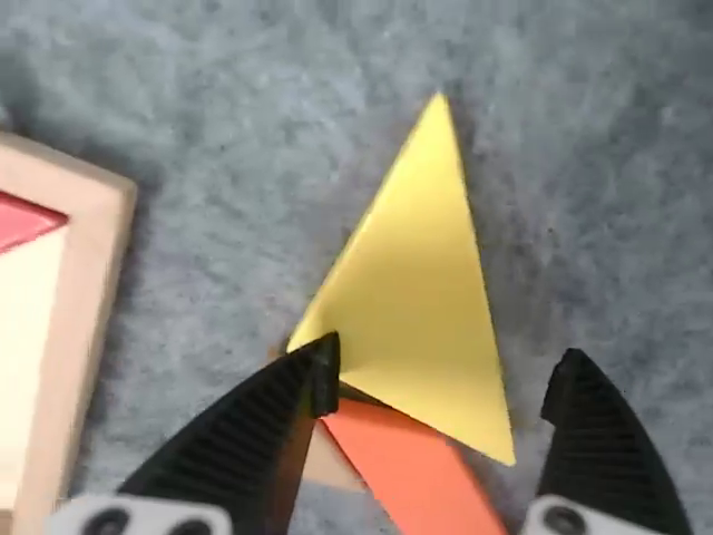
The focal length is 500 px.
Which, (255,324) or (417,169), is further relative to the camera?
(255,324)

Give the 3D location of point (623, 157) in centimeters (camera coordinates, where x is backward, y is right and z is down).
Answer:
(-10.9, 5.5, -2.4)

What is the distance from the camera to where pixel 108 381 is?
13.0 cm

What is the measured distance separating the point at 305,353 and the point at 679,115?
0.094 metres

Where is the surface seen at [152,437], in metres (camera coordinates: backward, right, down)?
(-0.137, -0.059, 0.046)

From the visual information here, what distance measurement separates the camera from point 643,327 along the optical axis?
0.410 feet

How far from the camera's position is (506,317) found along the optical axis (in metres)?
0.124

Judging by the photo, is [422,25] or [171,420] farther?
[171,420]

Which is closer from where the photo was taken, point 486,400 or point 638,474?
point 638,474

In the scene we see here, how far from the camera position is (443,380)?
117 millimetres

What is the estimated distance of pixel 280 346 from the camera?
5.01 inches

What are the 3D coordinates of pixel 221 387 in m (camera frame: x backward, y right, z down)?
(-0.132, -0.038, 0.031)

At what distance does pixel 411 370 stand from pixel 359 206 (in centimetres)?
4.0

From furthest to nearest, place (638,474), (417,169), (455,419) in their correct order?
(455,419) → (417,169) → (638,474)

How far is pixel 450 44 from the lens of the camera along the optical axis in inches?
3.92

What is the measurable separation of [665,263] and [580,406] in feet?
0.149

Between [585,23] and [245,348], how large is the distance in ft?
0.342

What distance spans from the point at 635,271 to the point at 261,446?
9.3 centimetres

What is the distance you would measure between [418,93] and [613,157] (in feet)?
0.146

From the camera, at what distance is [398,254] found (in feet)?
0.352

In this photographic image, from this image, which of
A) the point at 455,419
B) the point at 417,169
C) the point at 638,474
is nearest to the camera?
the point at 638,474

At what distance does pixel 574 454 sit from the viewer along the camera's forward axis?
86 mm

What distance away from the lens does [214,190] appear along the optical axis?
0.111 m
